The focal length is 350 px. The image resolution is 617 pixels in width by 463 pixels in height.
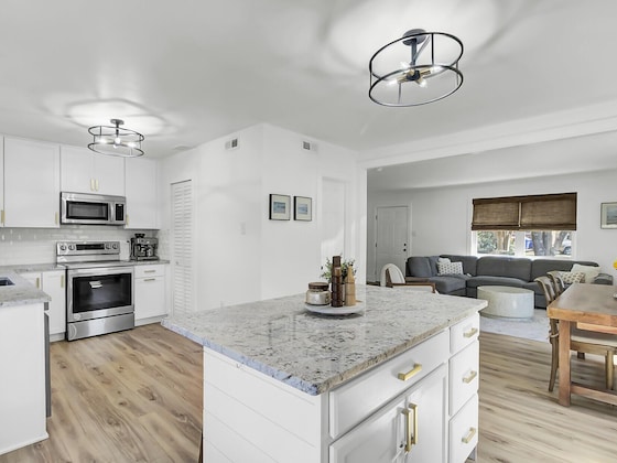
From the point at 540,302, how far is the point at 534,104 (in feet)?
14.3

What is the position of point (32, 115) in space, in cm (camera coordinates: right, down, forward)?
(-259, -109, 318)

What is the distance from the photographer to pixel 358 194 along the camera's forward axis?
188 inches

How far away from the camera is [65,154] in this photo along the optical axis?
4.23 m

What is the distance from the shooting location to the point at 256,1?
169cm

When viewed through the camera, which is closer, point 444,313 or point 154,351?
point 444,313

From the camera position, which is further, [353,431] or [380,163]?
[380,163]

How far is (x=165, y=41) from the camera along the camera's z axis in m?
2.02

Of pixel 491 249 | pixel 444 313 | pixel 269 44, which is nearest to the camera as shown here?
pixel 444 313

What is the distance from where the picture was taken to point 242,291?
370 centimetres

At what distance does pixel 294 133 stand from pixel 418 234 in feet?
18.5

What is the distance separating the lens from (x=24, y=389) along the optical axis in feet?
6.59

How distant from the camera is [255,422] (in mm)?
1153

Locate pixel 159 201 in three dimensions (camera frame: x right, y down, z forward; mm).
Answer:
(-2245, -454, 5150)

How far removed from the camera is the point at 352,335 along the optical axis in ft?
4.46

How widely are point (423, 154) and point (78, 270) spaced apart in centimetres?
428

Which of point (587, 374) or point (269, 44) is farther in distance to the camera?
point (587, 374)

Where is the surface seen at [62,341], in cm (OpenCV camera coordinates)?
(-290, 129, 401)

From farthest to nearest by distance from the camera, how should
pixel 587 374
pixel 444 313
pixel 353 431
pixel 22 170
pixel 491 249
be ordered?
pixel 491 249
pixel 22 170
pixel 587 374
pixel 444 313
pixel 353 431

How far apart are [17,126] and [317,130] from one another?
3116 millimetres

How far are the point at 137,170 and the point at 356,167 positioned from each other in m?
3.10

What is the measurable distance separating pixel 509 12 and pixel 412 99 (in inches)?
45.7

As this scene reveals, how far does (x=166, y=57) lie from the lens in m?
2.21
